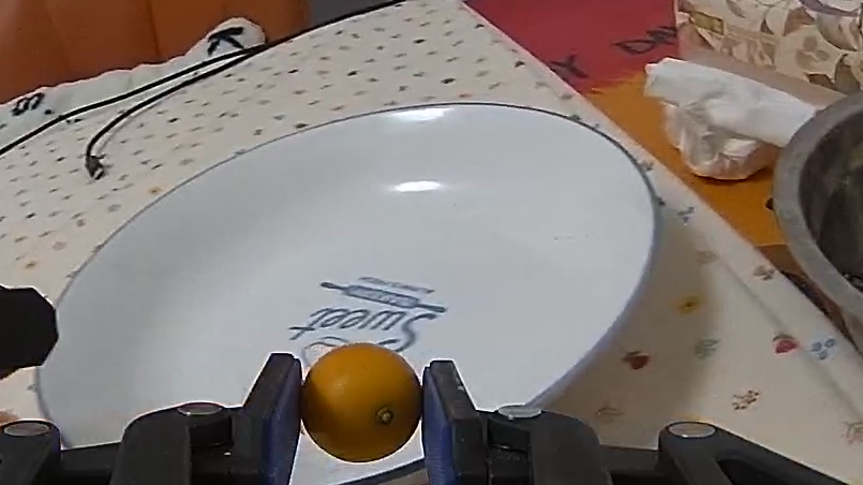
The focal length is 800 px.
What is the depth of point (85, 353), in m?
0.263
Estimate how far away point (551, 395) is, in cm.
17.7
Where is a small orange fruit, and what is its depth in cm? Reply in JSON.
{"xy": [358, 392], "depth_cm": 12.8}
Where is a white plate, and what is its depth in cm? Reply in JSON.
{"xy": [484, 236], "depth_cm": 29.5}
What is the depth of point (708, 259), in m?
0.250
